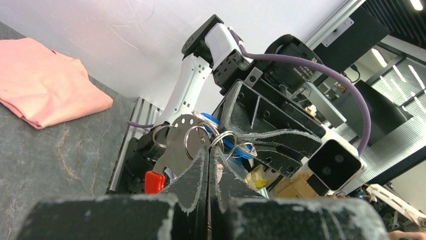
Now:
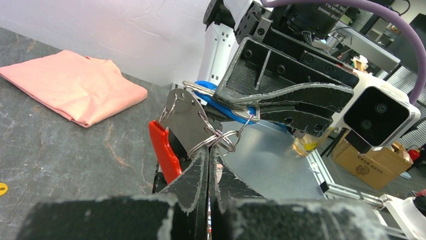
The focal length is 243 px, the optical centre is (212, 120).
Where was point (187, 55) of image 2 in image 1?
[160, 73]
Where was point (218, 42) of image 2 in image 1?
[194, 72]
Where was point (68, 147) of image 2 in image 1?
[10, 148]
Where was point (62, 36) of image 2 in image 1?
[29, 22]
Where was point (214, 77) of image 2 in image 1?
[185, 103]
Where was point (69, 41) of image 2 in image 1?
[36, 29]
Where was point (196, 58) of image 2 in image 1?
[169, 78]
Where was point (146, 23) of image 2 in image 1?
[126, 33]
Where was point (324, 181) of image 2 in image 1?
hidden
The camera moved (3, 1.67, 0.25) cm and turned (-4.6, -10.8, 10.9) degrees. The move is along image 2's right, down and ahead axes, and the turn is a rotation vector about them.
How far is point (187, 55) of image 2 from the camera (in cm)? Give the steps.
Match in image 1: (160, 73)
Lens distortion: small
With the camera's turn undone = (160, 73) rotated by (4.6, 10.8, -10.9) degrees = (196, 60)
Disparity in x = 196 - 187 = 9 px, too small to triangulate
Estimated depth ~ 75.8 cm
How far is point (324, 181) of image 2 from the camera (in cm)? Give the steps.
Match in image 1: hidden, so can't triangulate
Estimated depth ~ 73.5 cm
